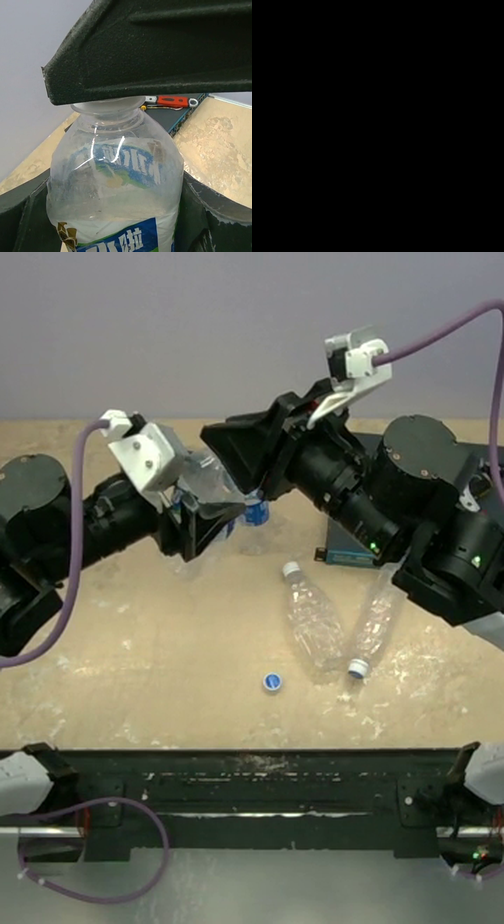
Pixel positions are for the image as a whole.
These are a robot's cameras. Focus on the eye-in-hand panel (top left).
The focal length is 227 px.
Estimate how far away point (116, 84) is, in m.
0.077
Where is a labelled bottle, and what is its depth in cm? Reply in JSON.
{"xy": [116, 179], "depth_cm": 9.2}
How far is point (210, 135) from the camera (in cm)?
70.1
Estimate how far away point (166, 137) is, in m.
0.107
